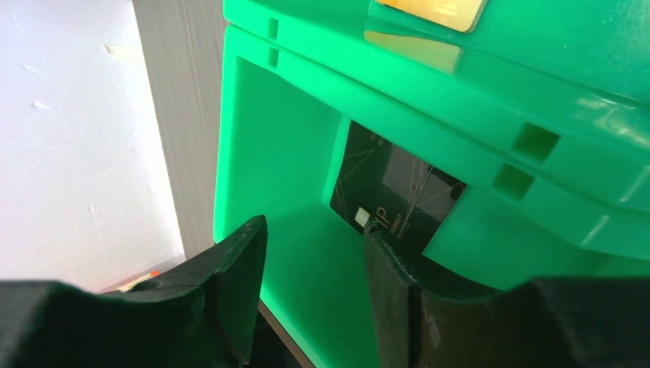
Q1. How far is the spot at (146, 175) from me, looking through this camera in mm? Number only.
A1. 473

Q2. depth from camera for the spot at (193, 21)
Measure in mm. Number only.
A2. 311

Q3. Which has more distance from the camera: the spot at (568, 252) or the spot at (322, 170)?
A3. spot at (322, 170)

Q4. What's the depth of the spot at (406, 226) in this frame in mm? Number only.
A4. 185

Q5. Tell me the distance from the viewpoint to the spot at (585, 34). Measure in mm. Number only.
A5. 113

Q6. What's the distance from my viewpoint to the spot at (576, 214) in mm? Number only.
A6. 62

